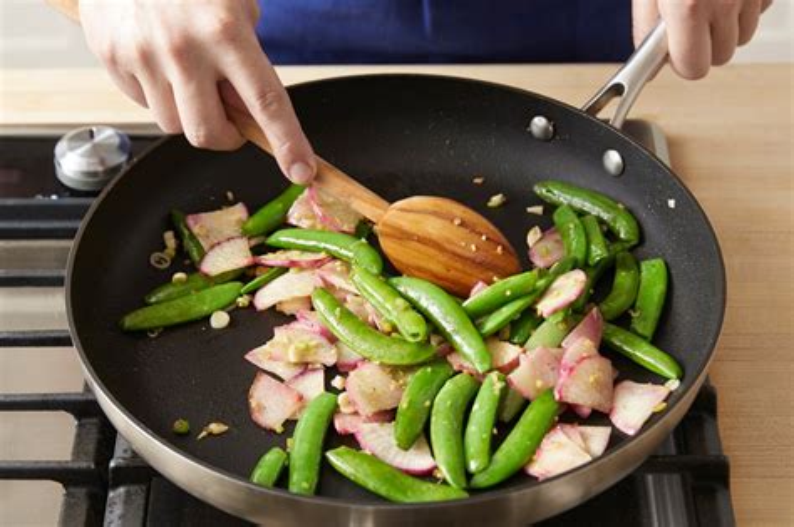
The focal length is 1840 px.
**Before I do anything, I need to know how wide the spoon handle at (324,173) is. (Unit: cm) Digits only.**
1.3

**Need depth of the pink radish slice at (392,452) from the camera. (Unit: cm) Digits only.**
82.3

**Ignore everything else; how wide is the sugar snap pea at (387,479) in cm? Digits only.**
1.4

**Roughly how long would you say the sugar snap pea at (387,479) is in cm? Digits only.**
6.3

